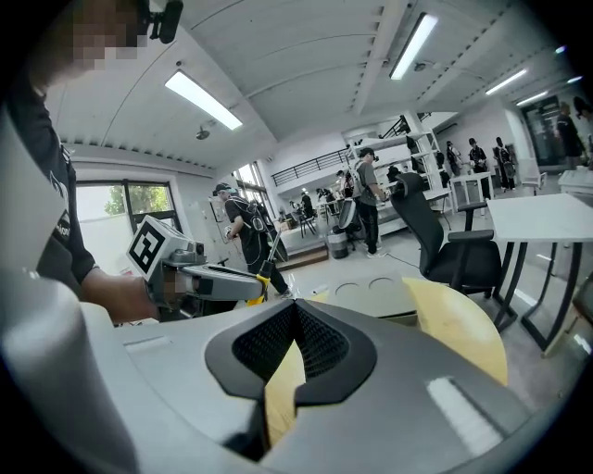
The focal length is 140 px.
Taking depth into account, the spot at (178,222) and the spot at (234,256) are 1.38 metres apart.
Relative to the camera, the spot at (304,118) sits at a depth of 2.47 metres.
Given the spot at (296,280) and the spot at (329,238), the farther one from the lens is the spot at (329,238).
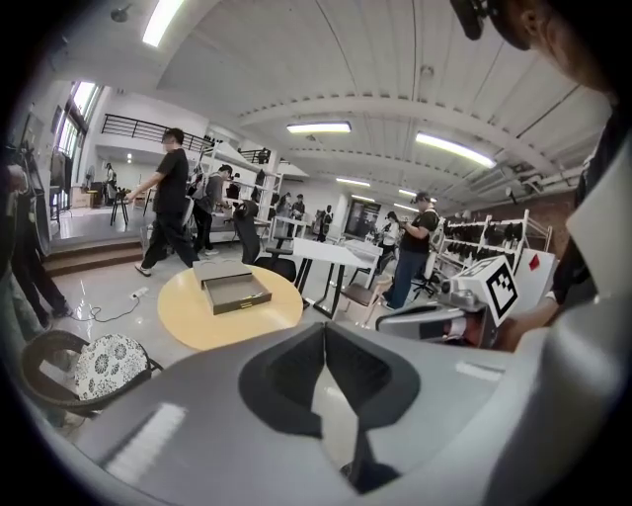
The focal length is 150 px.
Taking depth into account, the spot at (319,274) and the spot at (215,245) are 2.33 metres apart.
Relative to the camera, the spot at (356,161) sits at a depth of 3.72 metres.
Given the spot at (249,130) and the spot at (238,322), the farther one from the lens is the spot at (249,130).
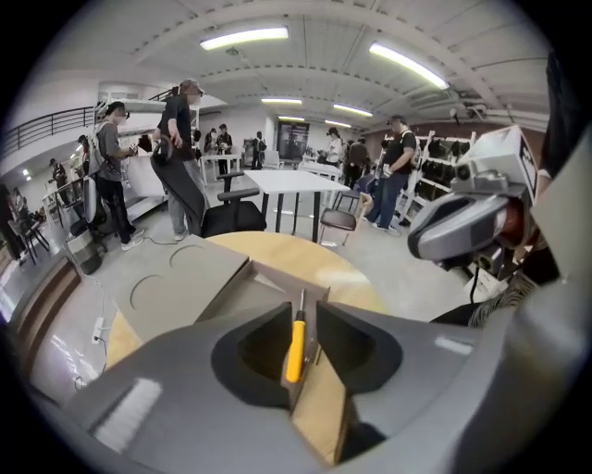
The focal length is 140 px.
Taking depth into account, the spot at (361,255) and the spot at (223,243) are 1.58 metres apart.
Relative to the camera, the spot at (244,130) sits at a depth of 4.63 metres.
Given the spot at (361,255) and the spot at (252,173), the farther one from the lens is the spot at (361,255).
